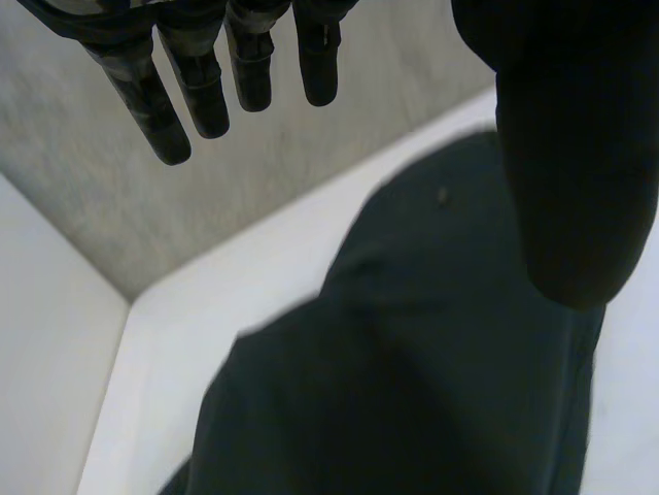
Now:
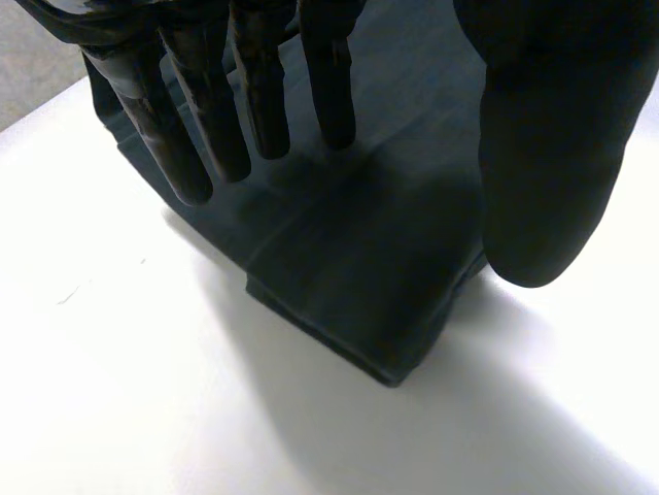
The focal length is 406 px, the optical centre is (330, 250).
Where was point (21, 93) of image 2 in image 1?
[250, 208]
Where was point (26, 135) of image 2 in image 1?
[254, 258]
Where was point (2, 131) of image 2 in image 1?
[226, 240]
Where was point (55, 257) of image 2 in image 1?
out of view
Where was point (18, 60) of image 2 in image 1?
[255, 181]
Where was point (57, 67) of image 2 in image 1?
[284, 186]
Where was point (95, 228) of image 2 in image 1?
out of view
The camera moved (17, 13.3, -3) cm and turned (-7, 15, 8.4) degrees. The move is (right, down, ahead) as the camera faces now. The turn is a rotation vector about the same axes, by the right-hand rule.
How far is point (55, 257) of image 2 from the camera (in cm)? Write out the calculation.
Same point in image 1: out of view, so can't triangulate
Depth ≈ 28.1 cm
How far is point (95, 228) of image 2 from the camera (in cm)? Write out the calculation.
Same point in image 1: out of view, so can't triangulate
Depth ≈ 28.5 cm
